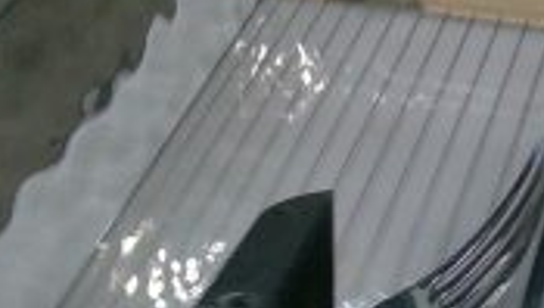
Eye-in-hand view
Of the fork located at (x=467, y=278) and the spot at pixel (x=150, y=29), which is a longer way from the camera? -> The spot at pixel (x=150, y=29).
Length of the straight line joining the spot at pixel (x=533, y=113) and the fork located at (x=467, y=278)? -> ~0.064 metres.
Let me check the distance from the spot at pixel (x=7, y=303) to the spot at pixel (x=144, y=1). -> ~0.102 metres.
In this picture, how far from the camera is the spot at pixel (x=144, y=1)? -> ~0.237 metres.
